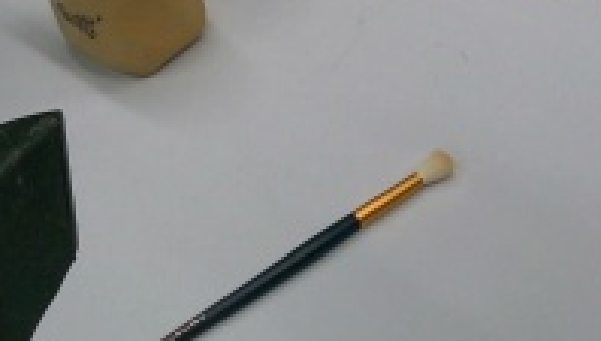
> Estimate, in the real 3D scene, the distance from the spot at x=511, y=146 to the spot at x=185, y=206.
14.7 cm
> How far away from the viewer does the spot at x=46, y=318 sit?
Close to 24.9 cm.
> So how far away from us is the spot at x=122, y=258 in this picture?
26.5 cm or so.
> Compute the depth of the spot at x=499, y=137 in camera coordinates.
30.0 cm, roughly.
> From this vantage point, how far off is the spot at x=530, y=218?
27.0 cm, roughly.
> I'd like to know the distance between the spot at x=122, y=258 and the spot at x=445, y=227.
approx 13.0 cm
